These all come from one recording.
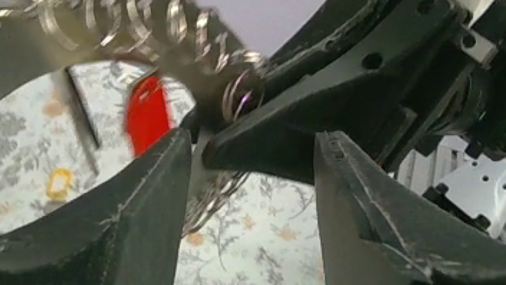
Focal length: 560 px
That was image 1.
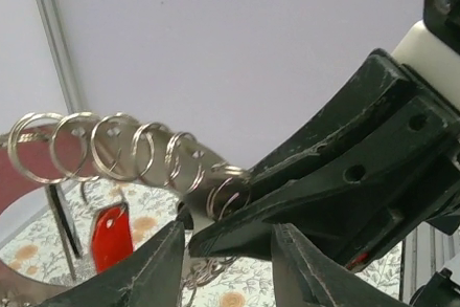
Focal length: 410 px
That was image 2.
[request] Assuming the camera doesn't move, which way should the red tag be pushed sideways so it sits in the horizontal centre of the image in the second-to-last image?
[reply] right
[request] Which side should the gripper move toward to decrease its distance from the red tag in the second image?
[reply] left
